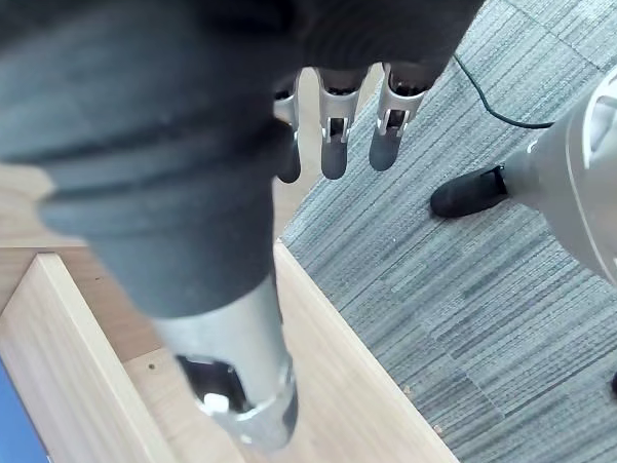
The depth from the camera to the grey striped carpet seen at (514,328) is 52.9 cm.
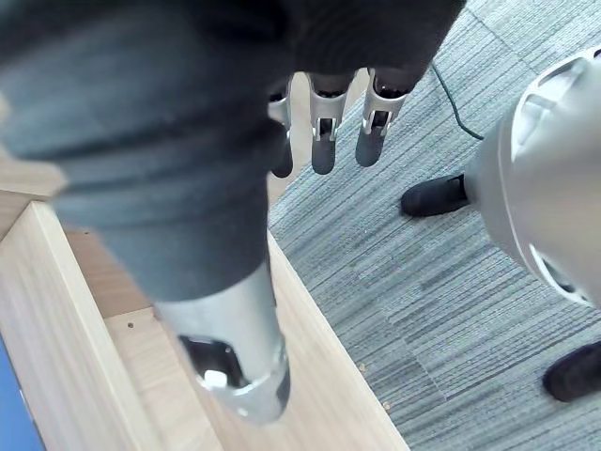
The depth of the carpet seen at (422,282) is 56.5 cm.
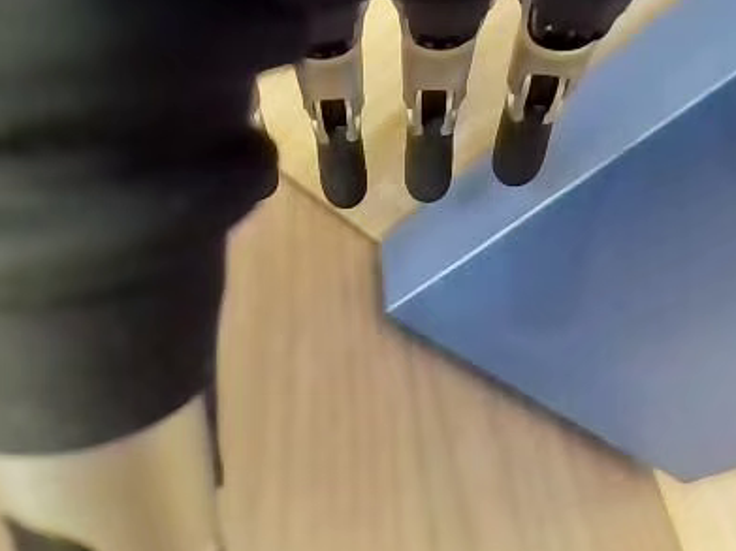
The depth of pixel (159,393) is 6.3 cm.
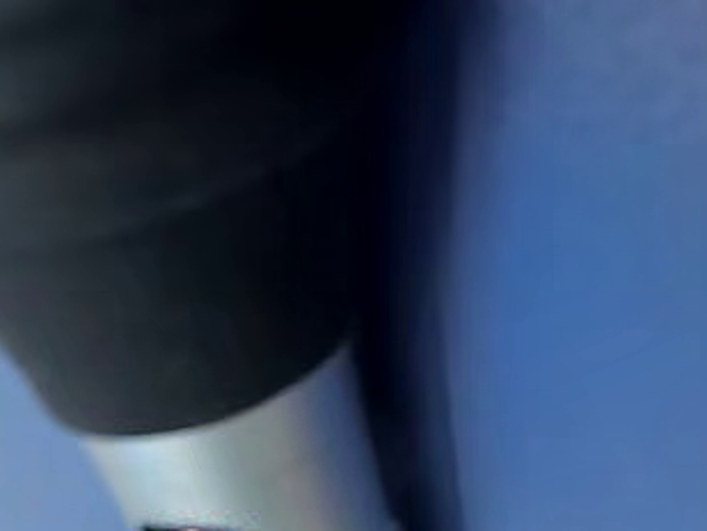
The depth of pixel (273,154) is 5.6 cm.
